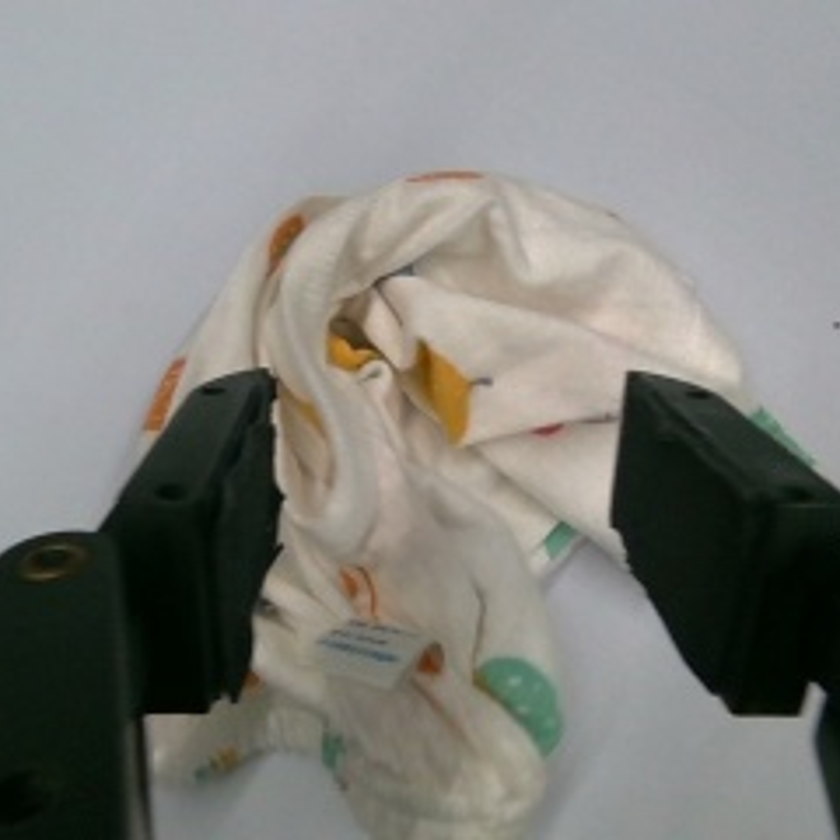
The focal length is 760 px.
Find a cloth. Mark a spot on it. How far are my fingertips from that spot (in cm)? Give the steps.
Where the fingertips would meet: at (460, 433), depth ≈ 11.2 cm
Cloth: at (449, 306), depth ≈ 16.6 cm
Ahead = object depth - fingertip depth = 16.6 - 11.2 = 5.4 cm
Right of the fingertips ≈ 0.3 cm
Down from the fingertips ≈ -2.7 cm
Total distance = √(ahead² + right² + down²) = √(5.4² + 0.3² + (-2.7)²) = 6.0 cm
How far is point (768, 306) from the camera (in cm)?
20.7
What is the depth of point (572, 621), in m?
0.185
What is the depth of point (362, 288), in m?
0.170
